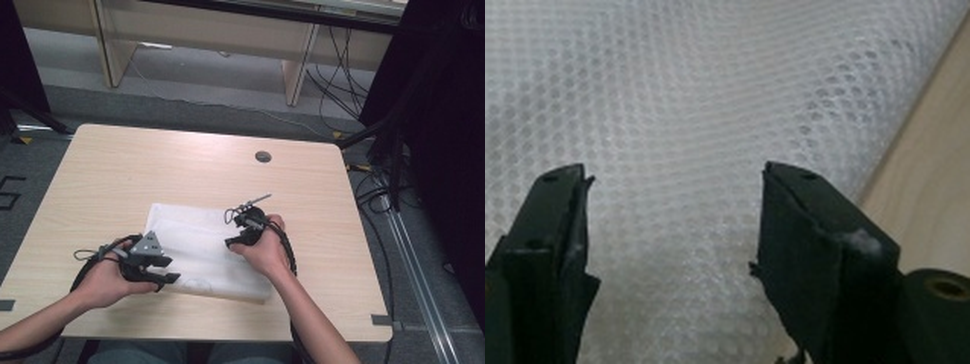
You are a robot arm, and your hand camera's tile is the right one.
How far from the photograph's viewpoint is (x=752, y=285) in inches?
5.25

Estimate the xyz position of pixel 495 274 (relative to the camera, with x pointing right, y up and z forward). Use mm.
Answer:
(-34, -13, 69)

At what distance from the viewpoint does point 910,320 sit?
70 mm

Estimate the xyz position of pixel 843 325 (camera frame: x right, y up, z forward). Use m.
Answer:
(0.016, -0.020, 0.077)

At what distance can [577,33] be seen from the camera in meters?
0.16

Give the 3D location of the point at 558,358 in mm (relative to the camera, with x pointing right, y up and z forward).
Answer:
(-25, -26, 71)

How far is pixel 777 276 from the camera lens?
0.09m

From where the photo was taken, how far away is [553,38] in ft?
0.52

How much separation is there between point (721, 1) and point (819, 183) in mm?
114

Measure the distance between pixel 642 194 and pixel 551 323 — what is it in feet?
0.24

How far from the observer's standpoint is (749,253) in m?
0.14

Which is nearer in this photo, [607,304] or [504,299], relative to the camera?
[504,299]

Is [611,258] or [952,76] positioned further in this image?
[952,76]

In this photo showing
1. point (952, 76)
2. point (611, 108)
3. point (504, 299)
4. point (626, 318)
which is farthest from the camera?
point (952, 76)

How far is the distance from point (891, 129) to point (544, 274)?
129mm

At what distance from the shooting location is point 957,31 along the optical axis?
199 millimetres

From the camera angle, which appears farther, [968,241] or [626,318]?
[968,241]

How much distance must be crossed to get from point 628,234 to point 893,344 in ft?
0.26

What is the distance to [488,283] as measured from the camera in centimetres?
6.7

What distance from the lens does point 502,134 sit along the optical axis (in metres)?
0.14

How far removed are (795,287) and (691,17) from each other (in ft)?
0.40

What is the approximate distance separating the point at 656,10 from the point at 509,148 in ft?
0.24

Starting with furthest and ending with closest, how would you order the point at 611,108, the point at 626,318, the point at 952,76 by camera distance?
the point at 952,76
the point at 611,108
the point at 626,318
